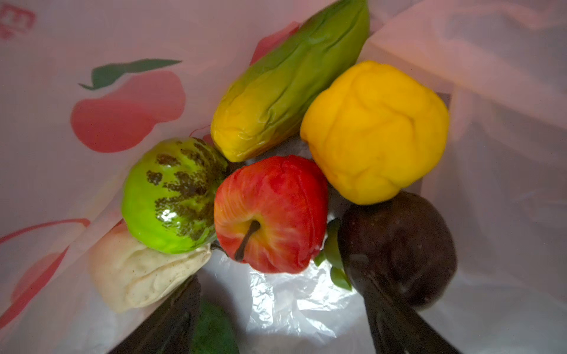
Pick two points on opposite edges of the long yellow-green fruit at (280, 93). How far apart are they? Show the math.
True size ≈ 12.1 cm
Opposite edges: (216, 145), (369, 22)
Size in the image = √((369 − 216)² + (145 − 22)²) = 196 px
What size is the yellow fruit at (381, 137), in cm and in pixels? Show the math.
True size ≈ 6.0 cm
Opposite edges: (336, 79), (416, 180)
Size in the image = √((416 − 336)² + (180 − 79)²) = 129 px
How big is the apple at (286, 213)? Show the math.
True size ≈ 6.4 cm
Opposite edges: (214, 213), (326, 214)
Size in the image = √((326 − 214)² + (214 − 213)²) = 112 px
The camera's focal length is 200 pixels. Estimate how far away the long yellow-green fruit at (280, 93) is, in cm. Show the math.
Distance = focal length × true size ÷ size in the image = 200 × 12.1 ÷ 196 = 12.3 cm
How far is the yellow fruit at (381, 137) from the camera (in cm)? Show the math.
Distance = focal length × true size ÷ size in the image = 200 × 6.0 ÷ 129 = 9.3 cm
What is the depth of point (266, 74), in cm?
12.1
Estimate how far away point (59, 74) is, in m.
0.261
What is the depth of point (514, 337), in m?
0.118
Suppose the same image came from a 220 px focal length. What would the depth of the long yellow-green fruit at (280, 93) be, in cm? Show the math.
Distance = focal length × true size ÷ size in the image = 220 × 12.1 ÷ 196 = 13.6 cm
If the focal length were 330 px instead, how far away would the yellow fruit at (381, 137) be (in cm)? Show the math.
Distance = focal length × true size ÷ size in the image = 330 × 6.0 ÷ 129 = 15.3 cm
